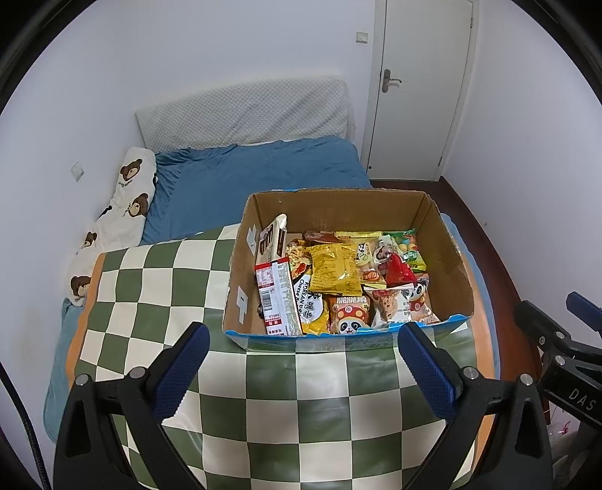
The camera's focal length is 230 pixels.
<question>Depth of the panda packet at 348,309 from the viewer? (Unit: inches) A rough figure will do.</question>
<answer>12 inches</answer>
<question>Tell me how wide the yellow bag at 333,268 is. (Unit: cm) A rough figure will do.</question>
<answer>7 centimetres</answer>
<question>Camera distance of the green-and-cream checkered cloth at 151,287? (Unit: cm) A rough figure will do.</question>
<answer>34 centimetres</answer>
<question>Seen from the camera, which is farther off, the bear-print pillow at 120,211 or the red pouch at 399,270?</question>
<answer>the bear-print pillow</answer>
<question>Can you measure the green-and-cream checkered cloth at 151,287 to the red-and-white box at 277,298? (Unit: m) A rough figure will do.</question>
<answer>0.23 metres</answer>
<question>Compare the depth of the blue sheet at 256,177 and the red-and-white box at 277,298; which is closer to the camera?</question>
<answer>the red-and-white box</answer>
